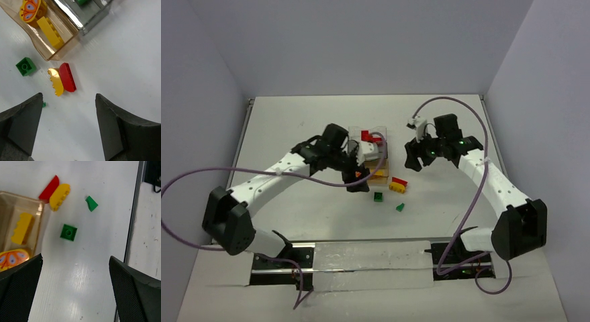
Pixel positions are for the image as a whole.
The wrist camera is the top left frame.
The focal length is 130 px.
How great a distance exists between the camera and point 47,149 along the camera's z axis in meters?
0.33

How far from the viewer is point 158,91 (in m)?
0.28

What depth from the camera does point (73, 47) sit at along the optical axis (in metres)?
0.29

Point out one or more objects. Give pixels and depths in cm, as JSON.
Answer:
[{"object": "joined red-and-yellow curved bricks", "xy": [65, 80], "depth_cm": 27.3}, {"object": "green square brick", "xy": [26, 66], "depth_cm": 30.0}]

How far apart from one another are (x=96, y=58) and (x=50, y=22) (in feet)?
0.40

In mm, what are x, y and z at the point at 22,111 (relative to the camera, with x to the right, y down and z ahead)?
(-42, 22, 92)

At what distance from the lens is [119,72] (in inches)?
11.38

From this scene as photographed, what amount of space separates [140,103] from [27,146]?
25.4 cm

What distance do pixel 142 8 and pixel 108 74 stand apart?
15.0cm

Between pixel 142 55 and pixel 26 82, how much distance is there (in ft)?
0.89

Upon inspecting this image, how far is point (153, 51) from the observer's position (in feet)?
0.91

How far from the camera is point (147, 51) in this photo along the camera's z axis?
0.28m

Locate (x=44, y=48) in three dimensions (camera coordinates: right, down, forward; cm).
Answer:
(-8.0, -7.0, 28.6)

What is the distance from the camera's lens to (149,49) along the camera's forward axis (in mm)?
278

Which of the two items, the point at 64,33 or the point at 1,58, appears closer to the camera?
the point at 64,33

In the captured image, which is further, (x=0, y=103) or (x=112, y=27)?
(x=0, y=103)

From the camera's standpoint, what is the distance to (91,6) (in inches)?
11.12

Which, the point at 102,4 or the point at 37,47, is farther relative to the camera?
the point at 102,4
